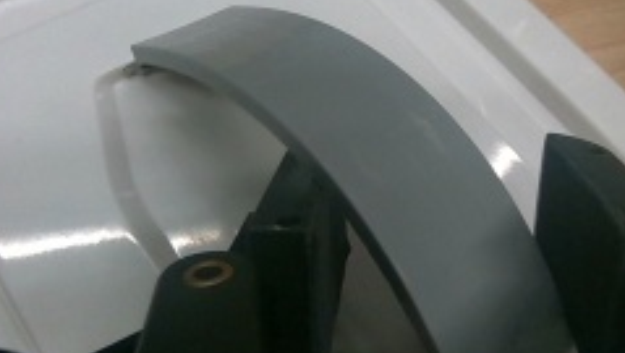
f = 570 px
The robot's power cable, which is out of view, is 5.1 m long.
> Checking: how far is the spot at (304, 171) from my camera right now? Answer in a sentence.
The spot at (304, 171) is at a depth of 8.5 centimeters.
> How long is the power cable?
The power cable is 5.1 m long.
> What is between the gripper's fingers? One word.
Handle
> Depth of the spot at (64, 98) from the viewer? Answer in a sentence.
The distance from the camera to the spot at (64, 98) is 13.9 centimeters.
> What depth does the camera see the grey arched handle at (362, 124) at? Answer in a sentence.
The grey arched handle at (362, 124) lies at roughly 8.0 centimeters from the camera.
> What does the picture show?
A close-up of a grey arched handle between dark gripper fingers, above a shiny white surface.
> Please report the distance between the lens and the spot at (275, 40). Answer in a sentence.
As far as I can tell, the spot at (275, 40) is 9.1 centimeters from the camera.
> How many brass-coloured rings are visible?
One ring
